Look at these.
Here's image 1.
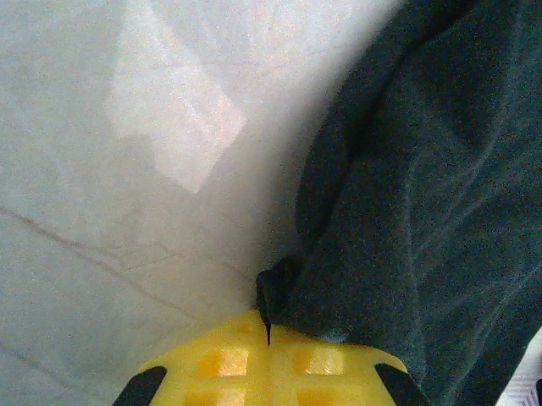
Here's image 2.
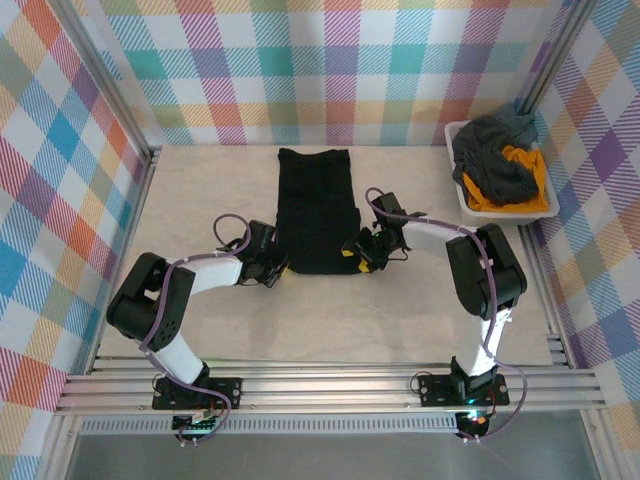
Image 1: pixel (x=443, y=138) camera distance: 89 mm
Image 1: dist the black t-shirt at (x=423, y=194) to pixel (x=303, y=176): 38 mm
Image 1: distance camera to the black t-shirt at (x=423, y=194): 96 mm
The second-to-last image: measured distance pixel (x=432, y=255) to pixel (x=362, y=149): 65 mm
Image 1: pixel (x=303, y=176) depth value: 85 mm
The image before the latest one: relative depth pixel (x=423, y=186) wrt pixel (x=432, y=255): -32 mm
